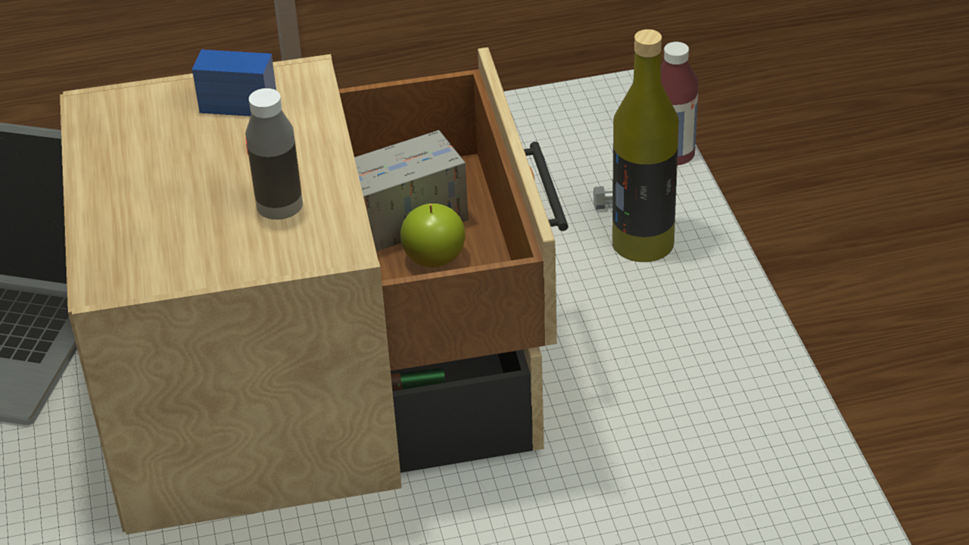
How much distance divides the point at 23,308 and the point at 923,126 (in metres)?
2.24

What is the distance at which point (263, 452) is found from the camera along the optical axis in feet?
6.34

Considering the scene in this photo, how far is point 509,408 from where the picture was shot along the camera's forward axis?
198.0 cm

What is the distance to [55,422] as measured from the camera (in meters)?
2.10

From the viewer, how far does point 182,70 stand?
163.22 inches

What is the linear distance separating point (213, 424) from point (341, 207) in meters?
0.26

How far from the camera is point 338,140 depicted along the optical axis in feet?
6.41

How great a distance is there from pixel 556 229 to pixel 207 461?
23.56 inches

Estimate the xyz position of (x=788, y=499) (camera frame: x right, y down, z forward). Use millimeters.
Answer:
(320, 239, 1974)

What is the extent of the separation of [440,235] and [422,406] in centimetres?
18.2

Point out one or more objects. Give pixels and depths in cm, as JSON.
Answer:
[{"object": "bottle", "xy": [645, 160], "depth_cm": 216.7}, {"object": "block", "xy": [230, 80], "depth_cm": 196.5}]

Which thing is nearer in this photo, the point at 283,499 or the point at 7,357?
the point at 283,499

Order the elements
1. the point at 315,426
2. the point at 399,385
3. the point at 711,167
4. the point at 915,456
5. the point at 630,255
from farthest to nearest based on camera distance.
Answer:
the point at 711,167 → the point at 915,456 → the point at 630,255 → the point at 399,385 → the point at 315,426

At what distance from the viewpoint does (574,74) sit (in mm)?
4079

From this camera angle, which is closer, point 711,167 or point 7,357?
point 7,357

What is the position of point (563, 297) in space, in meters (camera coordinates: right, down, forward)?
(0.094, 0.030, 2.226)

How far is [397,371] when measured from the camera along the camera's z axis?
6.975 feet

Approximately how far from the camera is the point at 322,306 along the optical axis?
1.82m
